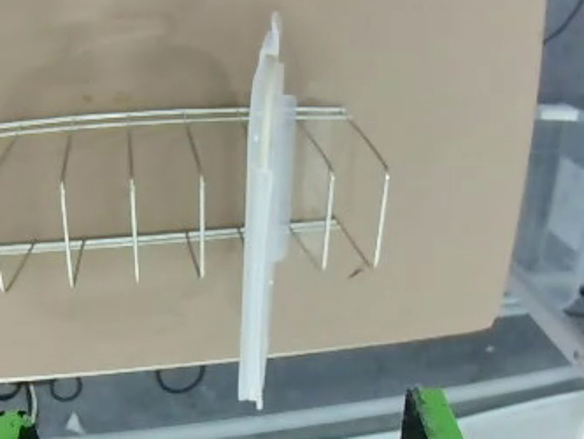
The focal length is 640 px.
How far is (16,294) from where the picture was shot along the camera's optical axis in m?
0.45

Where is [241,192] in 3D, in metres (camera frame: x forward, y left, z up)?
(0.453, 0.036, 0.020)

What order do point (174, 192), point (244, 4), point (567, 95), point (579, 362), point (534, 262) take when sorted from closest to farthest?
point (244, 4), point (174, 192), point (579, 362), point (567, 95), point (534, 262)

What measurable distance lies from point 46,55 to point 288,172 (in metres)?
0.18

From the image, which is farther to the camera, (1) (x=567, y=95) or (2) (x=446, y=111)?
(1) (x=567, y=95)

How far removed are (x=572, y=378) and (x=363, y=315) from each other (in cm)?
171.0

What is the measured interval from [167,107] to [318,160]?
11.3cm

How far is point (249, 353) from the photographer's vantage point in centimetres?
31.9

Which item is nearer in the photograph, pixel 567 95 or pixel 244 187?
pixel 244 187

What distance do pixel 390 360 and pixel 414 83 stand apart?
138.2 centimetres

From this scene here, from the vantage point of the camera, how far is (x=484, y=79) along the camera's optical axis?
457 millimetres

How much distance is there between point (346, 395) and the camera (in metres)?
1.74

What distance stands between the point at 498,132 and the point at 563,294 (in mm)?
1270

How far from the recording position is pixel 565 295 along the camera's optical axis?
5.216 feet

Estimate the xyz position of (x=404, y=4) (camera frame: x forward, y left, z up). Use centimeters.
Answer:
(42.3, -7.9, 14.9)

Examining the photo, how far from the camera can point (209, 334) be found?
0.49 metres

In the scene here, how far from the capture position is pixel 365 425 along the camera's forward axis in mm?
1774

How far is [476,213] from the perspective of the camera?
503 millimetres

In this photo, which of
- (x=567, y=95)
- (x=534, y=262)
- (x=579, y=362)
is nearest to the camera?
(x=579, y=362)

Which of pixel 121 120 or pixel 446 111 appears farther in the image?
pixel 446 111

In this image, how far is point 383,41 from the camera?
43.0 cm

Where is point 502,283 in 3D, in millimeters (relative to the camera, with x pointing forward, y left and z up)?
(536, -184, -53)

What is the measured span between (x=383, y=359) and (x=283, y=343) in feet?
4.13
